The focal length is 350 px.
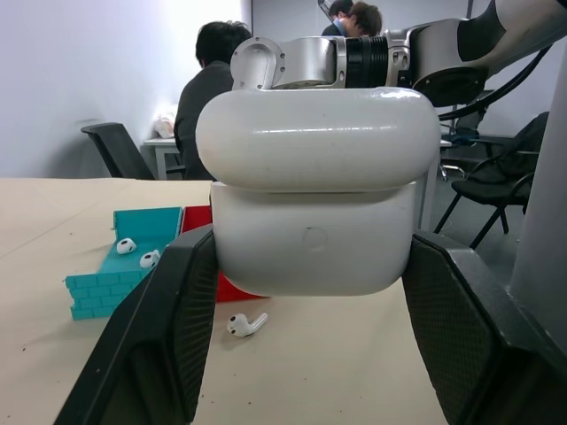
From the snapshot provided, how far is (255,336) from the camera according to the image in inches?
9.69

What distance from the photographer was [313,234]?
0.082 meters

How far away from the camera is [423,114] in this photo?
7.4cm

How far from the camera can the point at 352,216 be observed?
0.080 m

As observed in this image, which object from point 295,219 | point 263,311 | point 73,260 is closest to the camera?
point 295,219

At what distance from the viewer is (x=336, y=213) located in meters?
0.080

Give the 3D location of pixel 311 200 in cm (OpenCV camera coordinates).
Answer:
(0.7, -0.3, 8.1)

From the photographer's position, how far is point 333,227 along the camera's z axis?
0.081 metres

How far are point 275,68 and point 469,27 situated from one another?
0.570 feet

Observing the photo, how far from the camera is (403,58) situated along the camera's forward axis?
323 mm

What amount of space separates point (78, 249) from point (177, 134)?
810 mm

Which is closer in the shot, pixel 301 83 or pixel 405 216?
pixel 405 216

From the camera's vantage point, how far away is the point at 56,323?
0.852 feet

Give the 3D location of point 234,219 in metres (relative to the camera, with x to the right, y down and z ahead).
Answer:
(-0.011, 0.001, 0.083)

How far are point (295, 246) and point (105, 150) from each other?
39.37 inches

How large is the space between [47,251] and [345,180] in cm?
42.2

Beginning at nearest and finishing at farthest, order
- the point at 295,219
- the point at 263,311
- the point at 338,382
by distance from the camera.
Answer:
the point at 295,219 < the point at 338,382 < the point at 263,311

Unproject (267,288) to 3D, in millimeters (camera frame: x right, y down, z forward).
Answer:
(-3, 18, 88)

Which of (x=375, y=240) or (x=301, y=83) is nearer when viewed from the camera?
(x=375, y=240)

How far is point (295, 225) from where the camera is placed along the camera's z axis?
3.20 inches

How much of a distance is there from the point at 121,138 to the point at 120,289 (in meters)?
1.027

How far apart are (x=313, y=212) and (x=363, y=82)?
0.290 metres

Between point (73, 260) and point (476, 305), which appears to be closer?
point (476, 305)
